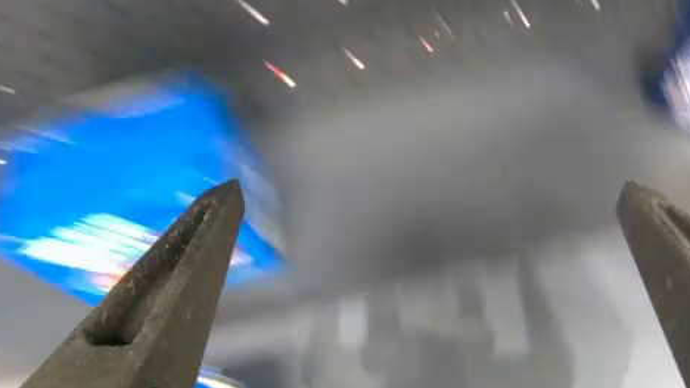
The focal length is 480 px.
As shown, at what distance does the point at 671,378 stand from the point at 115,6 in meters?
0.372

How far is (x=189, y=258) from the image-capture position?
0.099m

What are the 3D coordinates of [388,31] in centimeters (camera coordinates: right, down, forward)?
(3.1, -11.4, 34.6)

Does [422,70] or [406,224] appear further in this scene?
[422,70]

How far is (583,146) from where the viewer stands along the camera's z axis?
30.3 centimetres

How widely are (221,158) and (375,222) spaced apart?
107mm

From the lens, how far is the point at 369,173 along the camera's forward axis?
328 millimetres

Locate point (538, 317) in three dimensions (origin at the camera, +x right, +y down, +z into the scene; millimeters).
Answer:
(104, 66, 248)

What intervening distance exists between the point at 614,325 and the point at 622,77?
186mm

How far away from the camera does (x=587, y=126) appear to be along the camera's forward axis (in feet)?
1.024

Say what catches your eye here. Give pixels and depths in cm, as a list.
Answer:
- blurred blue box (112,204): 24.0 cm

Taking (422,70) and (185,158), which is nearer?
(185,158)

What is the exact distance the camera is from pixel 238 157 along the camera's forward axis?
25.9cm

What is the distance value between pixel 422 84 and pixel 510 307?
0.184m

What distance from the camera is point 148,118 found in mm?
260

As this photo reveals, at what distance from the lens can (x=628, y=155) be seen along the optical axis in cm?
29.3

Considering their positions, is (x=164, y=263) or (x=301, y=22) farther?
(x=301, y=22)

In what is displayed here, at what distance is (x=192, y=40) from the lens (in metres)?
0.337
